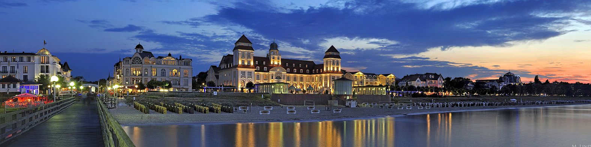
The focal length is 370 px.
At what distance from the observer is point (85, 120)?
20777 mm

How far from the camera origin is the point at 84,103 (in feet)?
149

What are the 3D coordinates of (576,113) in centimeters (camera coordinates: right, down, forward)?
(4708, 676, 6135)

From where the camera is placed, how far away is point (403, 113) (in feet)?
164

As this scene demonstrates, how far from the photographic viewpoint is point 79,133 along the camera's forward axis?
1518cm

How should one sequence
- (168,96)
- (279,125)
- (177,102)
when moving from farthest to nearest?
(168,96)
(177,102)
(279,125)

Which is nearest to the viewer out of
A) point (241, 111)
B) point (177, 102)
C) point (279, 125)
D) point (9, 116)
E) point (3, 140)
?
point (3, 140)

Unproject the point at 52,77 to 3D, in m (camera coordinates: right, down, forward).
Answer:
(-18.54, 0.27, 28.17)

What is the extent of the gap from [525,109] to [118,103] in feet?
252

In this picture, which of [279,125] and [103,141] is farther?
[279,125]

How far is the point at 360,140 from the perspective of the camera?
23.9 metres

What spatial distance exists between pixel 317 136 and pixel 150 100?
3790 centimetres

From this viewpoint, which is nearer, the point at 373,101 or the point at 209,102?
the point at 209,102

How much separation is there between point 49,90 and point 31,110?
7260cm

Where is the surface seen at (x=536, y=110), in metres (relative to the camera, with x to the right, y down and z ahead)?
(46.50, 7.19, 70.50)

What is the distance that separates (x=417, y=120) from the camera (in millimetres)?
40207

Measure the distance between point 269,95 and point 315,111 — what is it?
25115 mm

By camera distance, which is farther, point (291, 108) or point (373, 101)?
point (373, 101)

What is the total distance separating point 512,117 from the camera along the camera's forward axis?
49967 mm

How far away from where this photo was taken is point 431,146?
73.8 ft

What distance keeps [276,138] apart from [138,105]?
25144mm

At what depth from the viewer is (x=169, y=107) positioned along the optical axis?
40693 mm

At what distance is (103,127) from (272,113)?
27636 millimetres
